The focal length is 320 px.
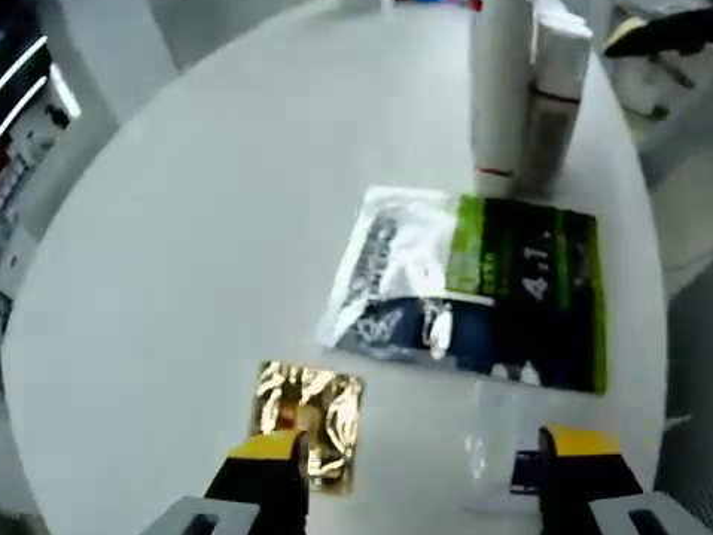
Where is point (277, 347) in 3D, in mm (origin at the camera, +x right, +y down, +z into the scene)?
(-48, 46, 179)

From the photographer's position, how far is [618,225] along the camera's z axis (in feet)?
0.53

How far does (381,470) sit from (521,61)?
0.20 m

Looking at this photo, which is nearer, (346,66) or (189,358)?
(189,358)

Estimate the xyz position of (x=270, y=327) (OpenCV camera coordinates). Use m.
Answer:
(-0.054, 0.035, 0.188)

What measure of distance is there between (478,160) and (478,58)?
65mm

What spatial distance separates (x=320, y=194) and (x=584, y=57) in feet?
0.65

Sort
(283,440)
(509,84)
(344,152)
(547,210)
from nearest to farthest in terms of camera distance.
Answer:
(283,440), (509,84), (547,210), (344,152)

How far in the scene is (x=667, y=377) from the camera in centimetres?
10.9

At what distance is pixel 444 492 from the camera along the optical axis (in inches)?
4.56

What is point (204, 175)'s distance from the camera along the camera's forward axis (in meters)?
0.31

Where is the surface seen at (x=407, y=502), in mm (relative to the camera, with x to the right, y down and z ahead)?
(19, 110, 118)

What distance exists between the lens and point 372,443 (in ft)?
0.45

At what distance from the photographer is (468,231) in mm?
185

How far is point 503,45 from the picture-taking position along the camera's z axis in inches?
3.99

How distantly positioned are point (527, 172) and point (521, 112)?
0.05 meters

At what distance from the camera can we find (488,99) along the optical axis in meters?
0.13

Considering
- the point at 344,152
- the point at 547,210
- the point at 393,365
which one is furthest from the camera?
the point at 344,152

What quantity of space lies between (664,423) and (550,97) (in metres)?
0.19

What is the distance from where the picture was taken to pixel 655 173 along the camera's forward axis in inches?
7.55

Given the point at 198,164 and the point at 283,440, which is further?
the point at 198,164

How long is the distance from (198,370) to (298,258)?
10.2 centimetres

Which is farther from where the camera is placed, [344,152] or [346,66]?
[346,66]
